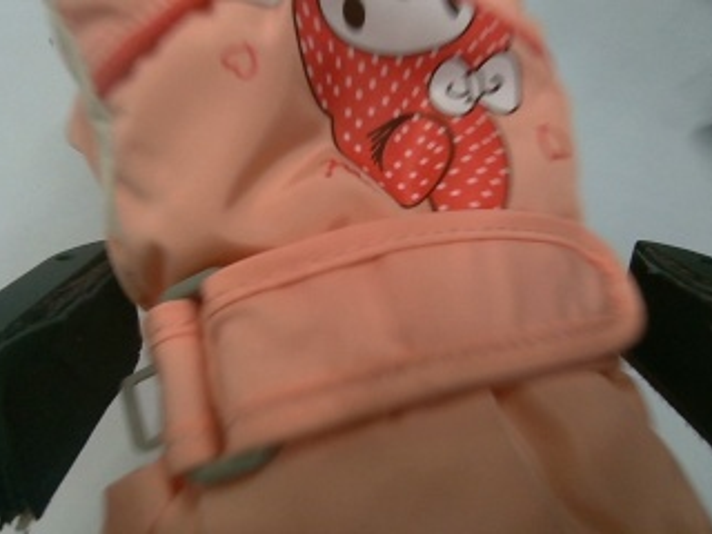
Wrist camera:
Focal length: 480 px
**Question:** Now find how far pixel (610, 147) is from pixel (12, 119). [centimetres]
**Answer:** Around 21.3 centimetres.

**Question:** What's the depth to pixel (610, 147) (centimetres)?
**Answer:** Around 18.1 centimetres.

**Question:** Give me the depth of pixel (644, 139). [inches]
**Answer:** Around 7.2 inches.

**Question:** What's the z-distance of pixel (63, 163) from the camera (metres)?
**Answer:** Around 0.158 metres.

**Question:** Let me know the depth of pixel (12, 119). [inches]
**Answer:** Around 6.3 inches.

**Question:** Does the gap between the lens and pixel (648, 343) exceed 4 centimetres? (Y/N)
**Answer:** Y.

